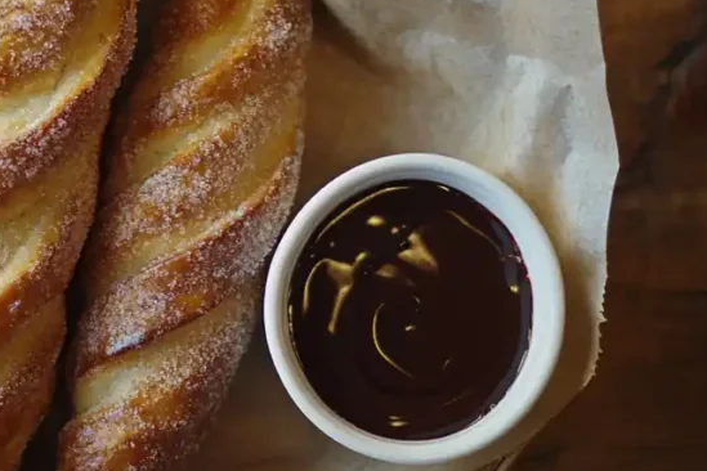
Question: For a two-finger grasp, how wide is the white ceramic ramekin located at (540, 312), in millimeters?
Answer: About 79 mm, judging by the image.

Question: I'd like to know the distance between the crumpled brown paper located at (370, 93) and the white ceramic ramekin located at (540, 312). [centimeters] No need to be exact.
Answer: My estimate is 8 cm.

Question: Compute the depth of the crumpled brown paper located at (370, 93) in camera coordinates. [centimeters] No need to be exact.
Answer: 49 cm.

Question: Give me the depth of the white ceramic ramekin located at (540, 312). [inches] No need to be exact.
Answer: It's 18 in away.

